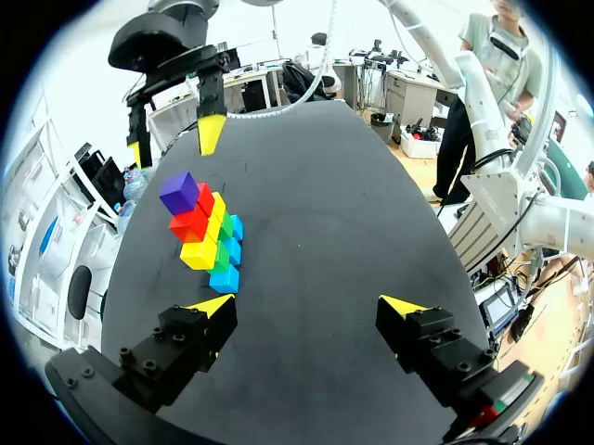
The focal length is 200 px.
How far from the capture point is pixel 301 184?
360mm

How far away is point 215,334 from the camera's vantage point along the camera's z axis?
0.07 m

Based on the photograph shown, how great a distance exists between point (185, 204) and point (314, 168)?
27.5 cm

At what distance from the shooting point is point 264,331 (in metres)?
0.21

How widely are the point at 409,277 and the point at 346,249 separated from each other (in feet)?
0.32

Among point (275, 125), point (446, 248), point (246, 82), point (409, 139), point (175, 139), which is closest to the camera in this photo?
point (446, 248)

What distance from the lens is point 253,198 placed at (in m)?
0.35

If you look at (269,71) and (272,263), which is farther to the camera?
(269,71)

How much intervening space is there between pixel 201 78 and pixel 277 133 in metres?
0.39

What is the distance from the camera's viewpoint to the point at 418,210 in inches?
11.75

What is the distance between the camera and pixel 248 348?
196 millimetres

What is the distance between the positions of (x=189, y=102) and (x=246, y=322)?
3.50m

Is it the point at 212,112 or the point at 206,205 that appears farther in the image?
the point at 206,205

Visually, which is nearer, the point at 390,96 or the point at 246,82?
the point at 390,96

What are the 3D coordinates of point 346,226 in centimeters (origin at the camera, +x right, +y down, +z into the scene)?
(6.2, 0.0, 29.3)

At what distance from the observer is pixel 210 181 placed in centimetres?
40.1

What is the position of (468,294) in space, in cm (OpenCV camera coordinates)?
(23.6, 9.8, 19.9)

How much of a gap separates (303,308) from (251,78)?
96.28 inches

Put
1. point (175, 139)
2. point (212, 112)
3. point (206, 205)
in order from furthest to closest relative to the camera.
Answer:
point (175, 139) > point (206, 205) > point (212, 112)

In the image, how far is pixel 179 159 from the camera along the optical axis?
0.50m

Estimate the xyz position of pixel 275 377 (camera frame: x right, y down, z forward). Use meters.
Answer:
(-0.035, 0.173, 0.173)

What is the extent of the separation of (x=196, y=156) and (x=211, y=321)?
0.56 meters

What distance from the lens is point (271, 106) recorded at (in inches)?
86.65
